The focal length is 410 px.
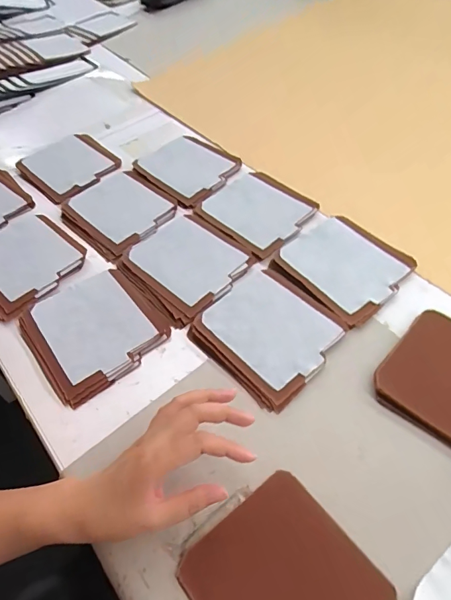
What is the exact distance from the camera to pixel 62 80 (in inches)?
31.87

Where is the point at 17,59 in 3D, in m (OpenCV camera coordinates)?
(-0.413, -0.478, 0.809)

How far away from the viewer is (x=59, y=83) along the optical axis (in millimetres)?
804

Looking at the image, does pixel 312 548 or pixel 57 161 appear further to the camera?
pixel 57 161

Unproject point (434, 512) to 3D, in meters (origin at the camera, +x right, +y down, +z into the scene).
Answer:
(0.175, 0.179, 0.357)

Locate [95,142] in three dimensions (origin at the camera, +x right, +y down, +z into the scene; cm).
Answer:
(-21.5, -26.0, 67.6)

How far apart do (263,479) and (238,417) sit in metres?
0.076

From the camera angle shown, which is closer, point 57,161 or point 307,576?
point 307,576

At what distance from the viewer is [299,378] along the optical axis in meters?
0.429

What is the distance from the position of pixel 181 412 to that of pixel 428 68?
3.905 ft

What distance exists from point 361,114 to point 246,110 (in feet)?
1.197

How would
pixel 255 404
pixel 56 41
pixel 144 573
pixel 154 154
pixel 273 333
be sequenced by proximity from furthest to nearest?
pixel 56 41 > pixel 154 154 > pixel 273 333 > pixel 255 404 > pixel 144 573

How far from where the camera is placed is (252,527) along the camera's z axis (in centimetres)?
35.0

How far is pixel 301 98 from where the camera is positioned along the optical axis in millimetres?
1301

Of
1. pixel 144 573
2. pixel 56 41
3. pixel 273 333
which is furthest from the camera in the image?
pixel 56 41

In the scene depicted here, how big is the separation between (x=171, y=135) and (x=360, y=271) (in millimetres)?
408

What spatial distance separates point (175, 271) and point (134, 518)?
11.28 inches

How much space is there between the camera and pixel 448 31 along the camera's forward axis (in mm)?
1034

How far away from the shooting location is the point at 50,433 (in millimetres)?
396

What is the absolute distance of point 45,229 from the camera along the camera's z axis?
56.8 centimetres

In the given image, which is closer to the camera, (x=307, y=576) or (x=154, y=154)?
(x=307, y=576)

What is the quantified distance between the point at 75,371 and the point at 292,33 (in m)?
1.110

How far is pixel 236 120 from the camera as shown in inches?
51.68
